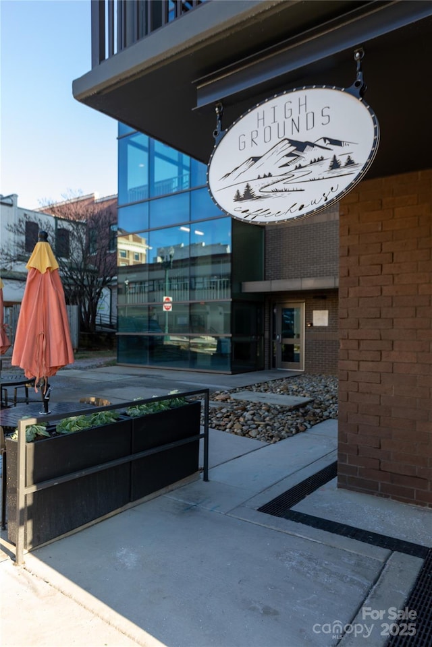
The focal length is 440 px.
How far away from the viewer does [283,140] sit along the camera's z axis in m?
2.63

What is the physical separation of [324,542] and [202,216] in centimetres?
1210

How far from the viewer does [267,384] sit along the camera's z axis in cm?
1151

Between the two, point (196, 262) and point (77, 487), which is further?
point (196, 262)

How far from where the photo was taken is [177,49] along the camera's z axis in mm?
2770

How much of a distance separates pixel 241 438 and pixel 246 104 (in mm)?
4550

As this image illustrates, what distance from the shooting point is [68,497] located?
3252 mm

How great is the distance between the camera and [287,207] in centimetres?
254

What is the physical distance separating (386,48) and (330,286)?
10190 mm

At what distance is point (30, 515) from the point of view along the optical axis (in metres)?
3.02

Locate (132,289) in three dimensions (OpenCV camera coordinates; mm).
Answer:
(-3083, -1261, 16250)

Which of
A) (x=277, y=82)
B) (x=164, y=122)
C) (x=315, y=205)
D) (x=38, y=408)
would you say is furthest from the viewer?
(x=38, y=408)

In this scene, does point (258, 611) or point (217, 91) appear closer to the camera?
point (258, 611)

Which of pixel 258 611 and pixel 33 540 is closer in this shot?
pixel 258 611

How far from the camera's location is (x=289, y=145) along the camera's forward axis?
2.59 m

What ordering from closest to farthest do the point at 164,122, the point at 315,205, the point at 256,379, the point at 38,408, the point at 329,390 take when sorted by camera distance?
the point at 315,205 < the point at 164,122 < the point at 38,408 < the point at 329,390 < the point at 256,379

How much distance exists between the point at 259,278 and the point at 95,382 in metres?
6.24

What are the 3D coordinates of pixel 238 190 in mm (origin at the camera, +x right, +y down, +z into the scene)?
(143, -845, 2785)

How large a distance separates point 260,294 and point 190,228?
10.5ft

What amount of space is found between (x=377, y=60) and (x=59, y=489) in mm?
3496

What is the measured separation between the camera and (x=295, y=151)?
8.40ft

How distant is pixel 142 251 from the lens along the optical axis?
15672 mm

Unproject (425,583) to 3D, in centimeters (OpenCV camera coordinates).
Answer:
(131, 163, 274)
